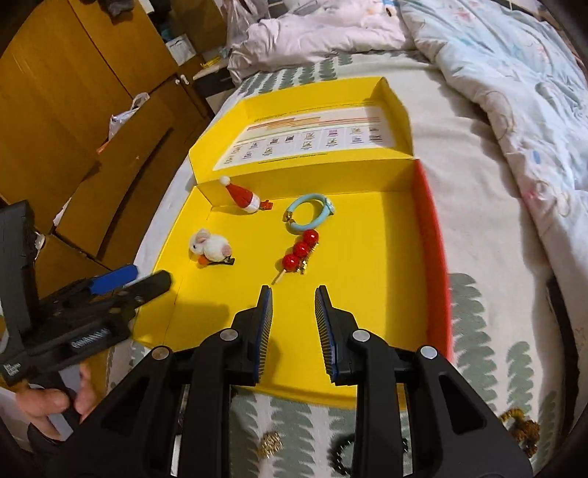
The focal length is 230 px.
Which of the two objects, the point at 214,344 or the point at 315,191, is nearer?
the point at 214,344

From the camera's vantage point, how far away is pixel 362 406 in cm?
4.8

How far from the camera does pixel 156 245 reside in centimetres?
36.9

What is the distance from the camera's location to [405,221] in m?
0.244

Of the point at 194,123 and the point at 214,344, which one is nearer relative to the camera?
the point at 214,344

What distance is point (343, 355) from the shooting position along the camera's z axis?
72 mm

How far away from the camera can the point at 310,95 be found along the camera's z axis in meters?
0.419

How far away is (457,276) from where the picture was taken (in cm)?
19.0

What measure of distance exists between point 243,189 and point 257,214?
0.043 m

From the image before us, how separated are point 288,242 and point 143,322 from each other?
21.7 cm

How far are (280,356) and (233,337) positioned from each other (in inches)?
6.05

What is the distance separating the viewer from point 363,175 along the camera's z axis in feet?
0.878

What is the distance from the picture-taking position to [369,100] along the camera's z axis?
38.5 cm

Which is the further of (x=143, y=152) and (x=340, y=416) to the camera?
(x=143, y=152)

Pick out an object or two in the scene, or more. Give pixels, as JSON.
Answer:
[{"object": "gold trinket", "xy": [270, 443]}, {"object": "dark beaded band", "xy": [338, 457]}]

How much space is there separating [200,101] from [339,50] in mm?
1193

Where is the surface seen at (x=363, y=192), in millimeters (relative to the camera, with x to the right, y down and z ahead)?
(96, -58, 287)

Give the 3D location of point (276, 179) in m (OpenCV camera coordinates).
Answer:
(-0.019, -0.077, 0.303)
